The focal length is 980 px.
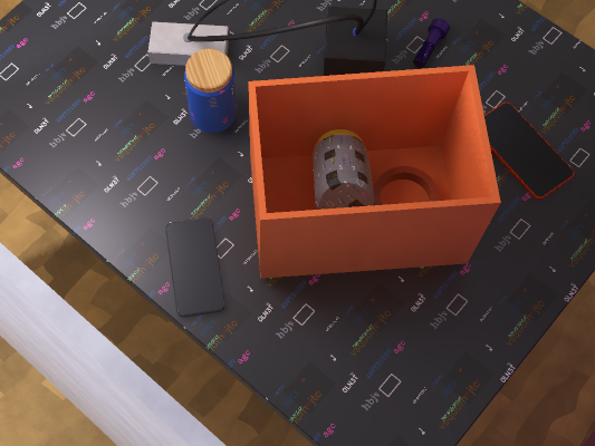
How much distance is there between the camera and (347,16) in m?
1.350

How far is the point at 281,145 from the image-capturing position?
146.3cm

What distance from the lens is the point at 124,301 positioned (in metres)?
2.108

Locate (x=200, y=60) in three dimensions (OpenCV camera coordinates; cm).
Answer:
(-13.9, -23.4, 140.4)

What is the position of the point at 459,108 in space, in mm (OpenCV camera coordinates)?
(224, -159, 1384)

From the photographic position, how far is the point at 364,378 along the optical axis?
1.375 m

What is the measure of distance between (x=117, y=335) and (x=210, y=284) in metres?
0.731

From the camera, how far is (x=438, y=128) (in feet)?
4.796

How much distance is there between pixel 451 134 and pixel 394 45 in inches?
8.75

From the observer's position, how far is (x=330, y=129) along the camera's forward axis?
143.2 centimetres

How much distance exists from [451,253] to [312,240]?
8.67 inches

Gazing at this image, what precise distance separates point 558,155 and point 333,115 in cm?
36.5

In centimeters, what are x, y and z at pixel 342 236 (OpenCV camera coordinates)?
(5.9, 1.8, 130.2)

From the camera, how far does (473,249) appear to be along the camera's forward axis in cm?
139.2

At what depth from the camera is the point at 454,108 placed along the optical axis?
1.409 meters

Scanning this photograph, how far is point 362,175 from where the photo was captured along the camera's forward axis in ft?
4.371
